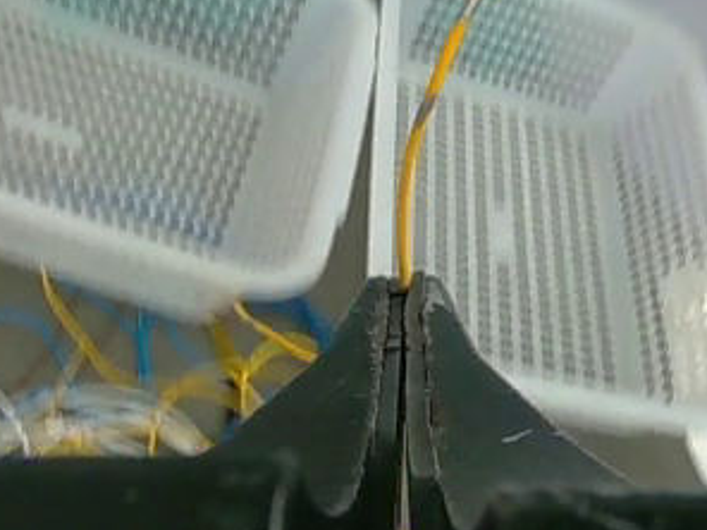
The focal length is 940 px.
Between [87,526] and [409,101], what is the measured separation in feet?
2.28

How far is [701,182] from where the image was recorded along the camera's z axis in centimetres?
65.5

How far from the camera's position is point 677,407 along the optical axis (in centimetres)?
52.5

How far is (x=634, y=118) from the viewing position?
2.427ft

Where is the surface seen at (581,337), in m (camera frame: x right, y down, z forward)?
(0.160, 0.050, 0.654)

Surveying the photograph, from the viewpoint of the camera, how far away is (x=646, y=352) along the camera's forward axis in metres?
0.65

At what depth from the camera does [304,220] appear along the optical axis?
500mm

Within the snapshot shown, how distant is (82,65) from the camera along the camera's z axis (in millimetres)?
621

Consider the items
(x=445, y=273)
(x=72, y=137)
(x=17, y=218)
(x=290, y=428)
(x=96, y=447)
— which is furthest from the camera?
(x=445, y=273)

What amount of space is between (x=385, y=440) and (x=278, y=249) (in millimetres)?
432

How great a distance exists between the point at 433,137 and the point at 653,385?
240 mm

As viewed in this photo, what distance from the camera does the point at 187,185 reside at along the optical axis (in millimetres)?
600

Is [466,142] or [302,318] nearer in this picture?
[302,318]

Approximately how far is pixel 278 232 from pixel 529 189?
0.26 meters

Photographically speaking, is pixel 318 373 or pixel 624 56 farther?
pixel 624 56

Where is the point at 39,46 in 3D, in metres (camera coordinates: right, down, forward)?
(-0.208, -0.145, 0.616)

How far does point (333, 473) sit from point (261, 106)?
1.958 ft

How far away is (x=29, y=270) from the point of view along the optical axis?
0.54m

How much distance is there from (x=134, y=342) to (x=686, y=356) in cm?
35.7

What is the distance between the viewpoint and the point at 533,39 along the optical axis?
72.0cm

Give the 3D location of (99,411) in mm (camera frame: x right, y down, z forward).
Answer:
(-135, 77, 511)

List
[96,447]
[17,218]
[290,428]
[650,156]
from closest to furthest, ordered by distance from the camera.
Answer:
[290,428]
[17,218]
[96,447]
[650,156]
